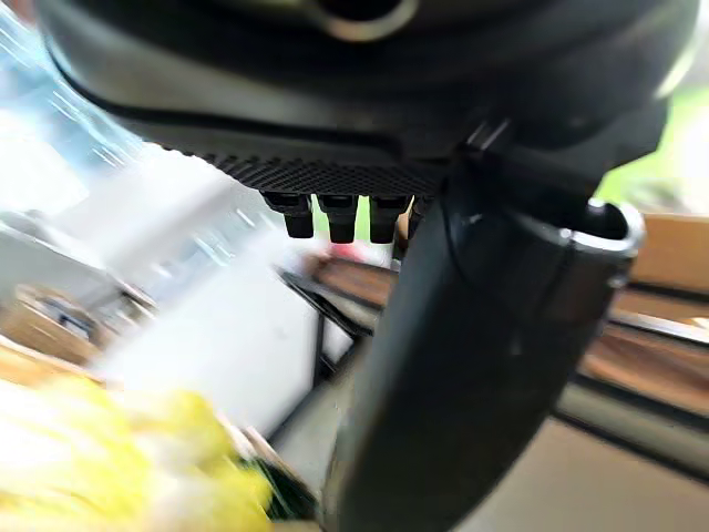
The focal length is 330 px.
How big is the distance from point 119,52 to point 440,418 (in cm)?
7.9

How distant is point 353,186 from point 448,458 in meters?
0.064

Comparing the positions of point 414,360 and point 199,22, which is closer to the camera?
point 199,22

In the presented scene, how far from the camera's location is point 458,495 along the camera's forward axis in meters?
0.083

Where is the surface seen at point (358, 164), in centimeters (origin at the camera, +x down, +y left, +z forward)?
(-2.1, 0.2, 6.0)

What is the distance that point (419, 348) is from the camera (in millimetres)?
61

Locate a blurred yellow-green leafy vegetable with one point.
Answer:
(123, 467)

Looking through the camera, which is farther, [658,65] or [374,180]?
[374,180]

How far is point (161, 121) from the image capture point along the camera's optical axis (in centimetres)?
5.5

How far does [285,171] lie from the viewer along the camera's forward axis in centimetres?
7.1

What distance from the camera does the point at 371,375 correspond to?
7.5 centimetres

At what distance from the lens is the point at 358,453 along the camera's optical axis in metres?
0.082

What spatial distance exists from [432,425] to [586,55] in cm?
6.6

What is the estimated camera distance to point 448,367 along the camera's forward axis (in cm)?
6.2

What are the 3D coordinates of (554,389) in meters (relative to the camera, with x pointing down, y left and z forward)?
(0.021, -0.035, 0.064)

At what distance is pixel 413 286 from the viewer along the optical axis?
0.201 ft

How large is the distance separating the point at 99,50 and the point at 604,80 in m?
0.067
